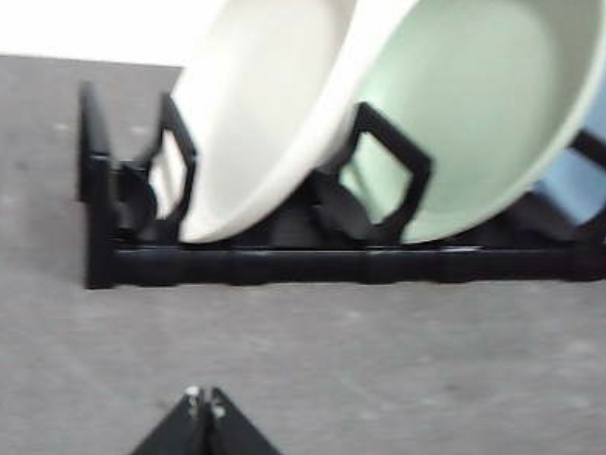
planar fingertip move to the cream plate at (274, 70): Right by 42 mm / up by 37 mm
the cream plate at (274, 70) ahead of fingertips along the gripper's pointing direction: 319 mm
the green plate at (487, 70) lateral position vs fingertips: Right by 176 mm
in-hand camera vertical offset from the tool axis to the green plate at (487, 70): Up by 35 mm
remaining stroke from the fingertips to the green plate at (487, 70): 340 mm
